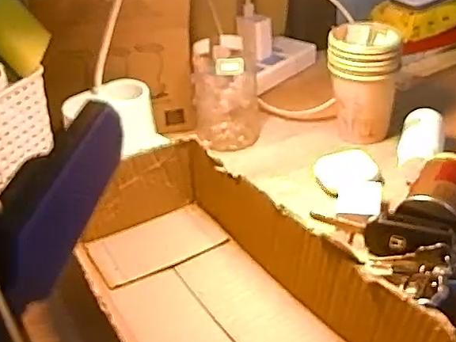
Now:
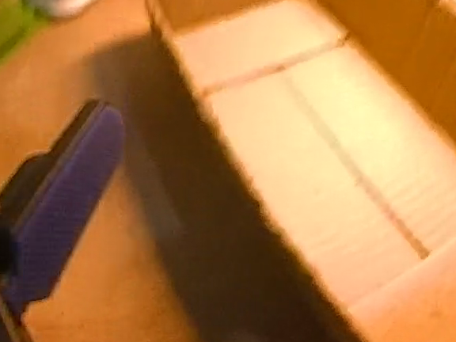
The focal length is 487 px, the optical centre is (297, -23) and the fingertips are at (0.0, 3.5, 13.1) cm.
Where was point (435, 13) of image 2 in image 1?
[282, 221]
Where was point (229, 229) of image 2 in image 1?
out of view
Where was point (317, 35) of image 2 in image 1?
[203, 238]
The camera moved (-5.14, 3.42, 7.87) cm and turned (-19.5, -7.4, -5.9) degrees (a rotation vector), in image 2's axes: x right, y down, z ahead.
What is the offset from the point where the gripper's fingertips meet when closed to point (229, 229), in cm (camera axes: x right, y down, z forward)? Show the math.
In image 1: out of view, so can't triangulate
Depth by eye ≈ 19.6 cm
Right of the camera ≈ -3.0 cm
Down from the camera ≈ 11.3 cm
Offset = (right, down, depth) - fingertips = (-3.0, 11.3, 19.6) - (0.0, 3.5, 13.1) = (-3.0, 7.8, 6.5) cm
Is that point where the fingertips would close? no
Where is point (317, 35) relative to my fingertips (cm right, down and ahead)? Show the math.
In image 1: (203, 238)
Lens distortion: too large to triangulate
Depth by eye ≈ 30.8 cm
Right of the camera = (x - centre x) × depth / focal length = (317 - 297) × 30.8 / 487 = 1.3 cm
Down from the camera = (y - centre y) × depth / focal length = (35 - (-23)) × 30.8 / 487 = 3.7 cm
Offset = (right, down, depth) - fingertips = (1.3, 3.7, 30.8) - (0.0, 3.5, 13.1) = (1.3, 0.2, 17.7) cm
Is that point where the fingertips would close? no
